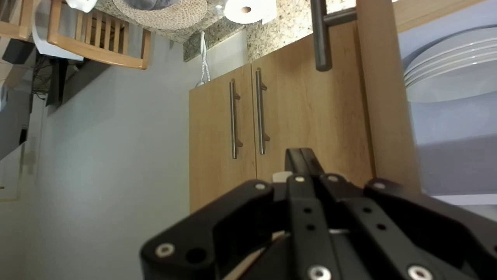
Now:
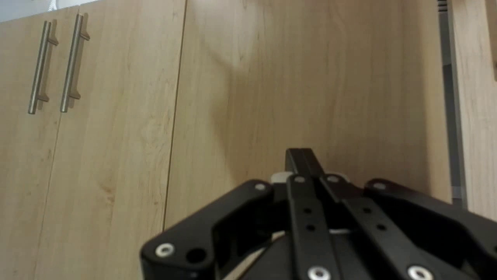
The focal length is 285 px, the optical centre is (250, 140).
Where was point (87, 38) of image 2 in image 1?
[264, 88]
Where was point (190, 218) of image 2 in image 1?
on the gripper
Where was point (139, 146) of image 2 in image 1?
hidden
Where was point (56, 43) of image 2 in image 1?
[238, 98]
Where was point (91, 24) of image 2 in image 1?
[265, 76]
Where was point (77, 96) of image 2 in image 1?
[267, 138]
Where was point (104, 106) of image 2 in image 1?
[294, 143]
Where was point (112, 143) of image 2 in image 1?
hidden
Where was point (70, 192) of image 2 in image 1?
hidden
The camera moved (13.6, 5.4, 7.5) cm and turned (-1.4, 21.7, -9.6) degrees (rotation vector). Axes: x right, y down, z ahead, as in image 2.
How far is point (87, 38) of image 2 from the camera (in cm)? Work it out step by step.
In image 1: (264, 88)
Lens distortion: small
Corrected for the turn = (264, 88) rotated by (1.4, -21.7, 9.6) degrees = (163, 72)
Parallax in x = 163 − 87 = 76 px
Pixels from centre = 163 − 250 = -87 px
Depth = (focal length × move right − pixels from centre × move ahead) / parallax = (285 × 13.6 − (-87) × 7.5) / 76 = (3876 − (-652.5)) / 76 = 4528.5 / 76 = 59.6 cm
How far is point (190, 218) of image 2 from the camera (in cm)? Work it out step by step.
In image 1: it moves with the camera, so can't triangulate
Depth ≈ 10.0 cm
